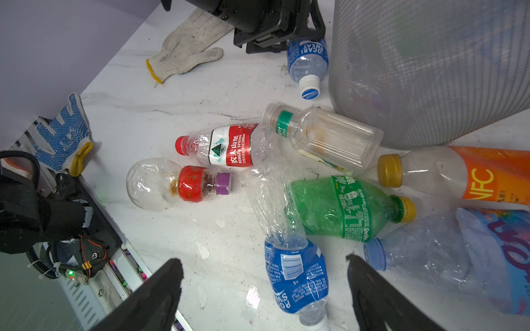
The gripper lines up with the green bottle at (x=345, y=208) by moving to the right.
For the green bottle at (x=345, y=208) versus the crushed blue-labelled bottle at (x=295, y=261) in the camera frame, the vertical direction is up.
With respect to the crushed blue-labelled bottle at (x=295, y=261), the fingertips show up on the left side of the frame.
